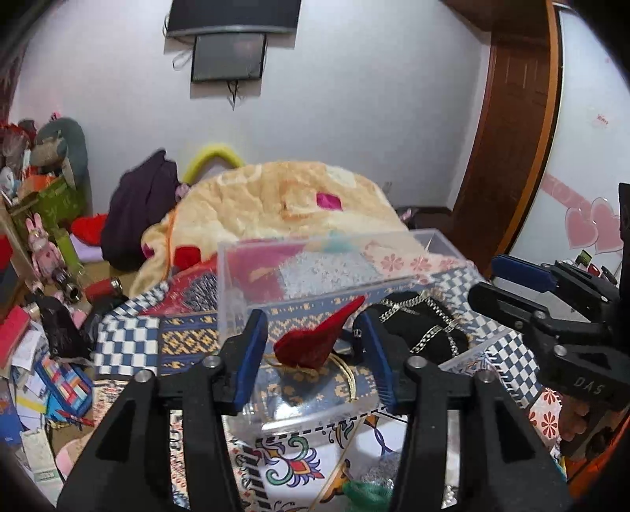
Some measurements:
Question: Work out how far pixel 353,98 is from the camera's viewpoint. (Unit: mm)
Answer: 1317 millimeters.

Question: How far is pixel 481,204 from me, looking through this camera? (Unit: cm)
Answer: 177.3 centimeters.

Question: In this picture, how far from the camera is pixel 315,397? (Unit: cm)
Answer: 18.1 centimeters.

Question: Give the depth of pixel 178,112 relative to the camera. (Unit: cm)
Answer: 103.8 centimeters.

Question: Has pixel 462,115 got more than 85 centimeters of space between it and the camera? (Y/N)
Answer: Y.

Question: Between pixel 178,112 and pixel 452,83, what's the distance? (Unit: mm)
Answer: 2032 millimeters.

